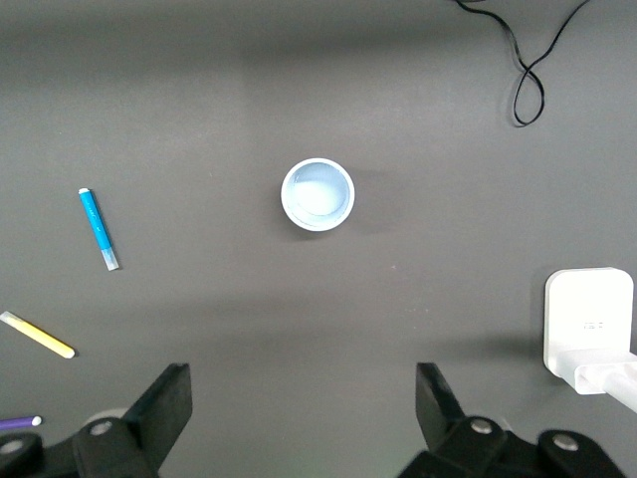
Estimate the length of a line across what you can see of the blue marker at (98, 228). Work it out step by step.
Physical span ≈ 13.5 cm
Edges: (83, 188), (114, 269)
Span in pixels = √((114 - 83)² + (269 - 188)²) = 87 px
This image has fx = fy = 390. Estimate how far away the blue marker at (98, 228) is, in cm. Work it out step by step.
Depth = focal length × physical span / span in pixels = 390 × 13.5 / 87 = 60.5 cm
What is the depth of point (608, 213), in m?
0.557
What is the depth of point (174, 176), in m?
0.589
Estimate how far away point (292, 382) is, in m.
0.633
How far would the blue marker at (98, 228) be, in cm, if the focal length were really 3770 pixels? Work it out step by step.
Depth = focal length × physical span / span in pixels = 3770 × 13.5 / 87 = 585.0 cm
